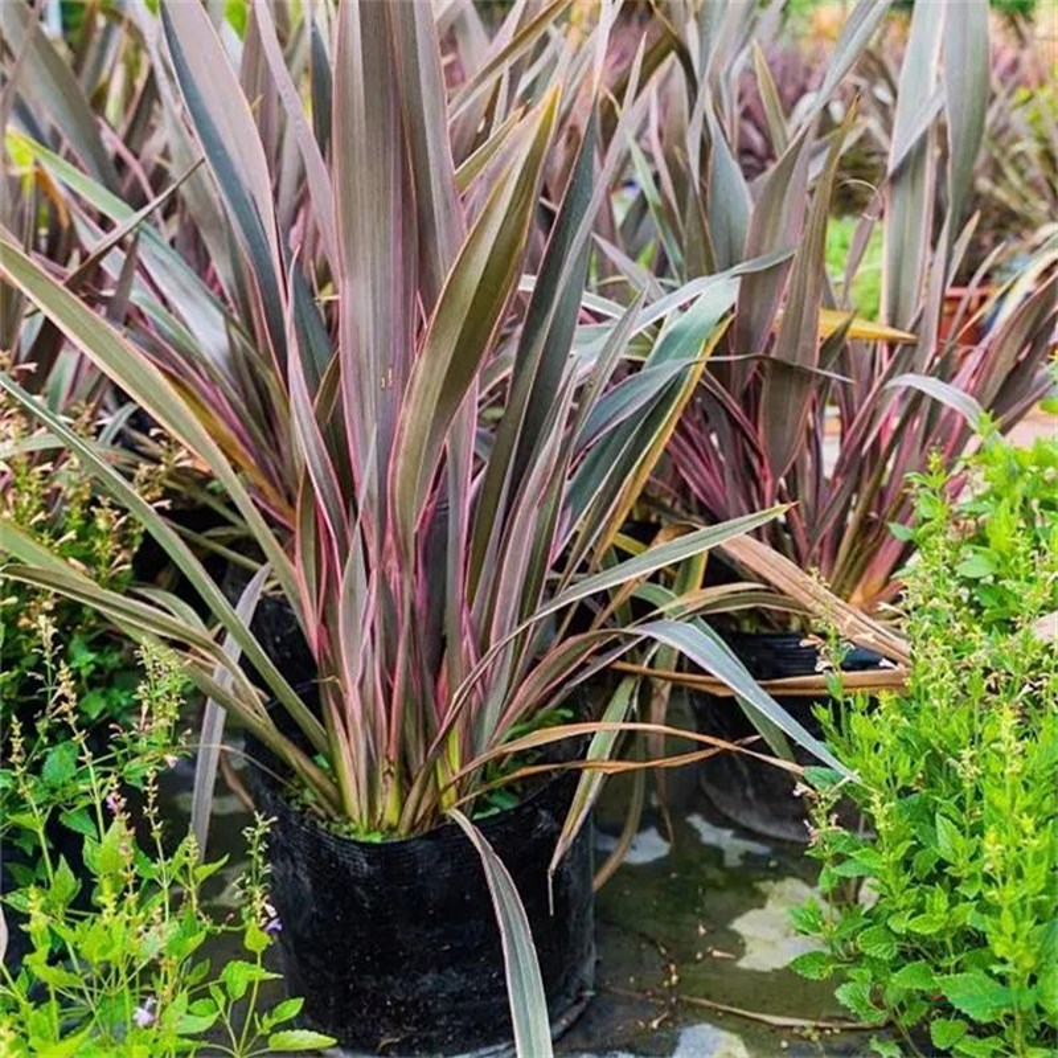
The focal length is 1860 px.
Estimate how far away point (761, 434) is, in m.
1.918
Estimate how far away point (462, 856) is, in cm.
158.7
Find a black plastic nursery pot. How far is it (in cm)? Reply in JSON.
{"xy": [728, 722], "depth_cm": 201.6}
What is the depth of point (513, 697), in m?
1.659
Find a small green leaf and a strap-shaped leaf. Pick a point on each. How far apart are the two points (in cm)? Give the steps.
Small green leaf: at (299, 1040), depth ≈ 133.4 cm
Strap-shaped leaf: at (467, 322), depth ≈ 141.2 cm
Gap in the image plane ≈ 53.8 cm
Depth gap = 141.2 - 133.4 = 7.8 cm
Distance = √(gap in the image plane² + depth gap²) = √(53.8² + 7.8²) = 54.4 cm
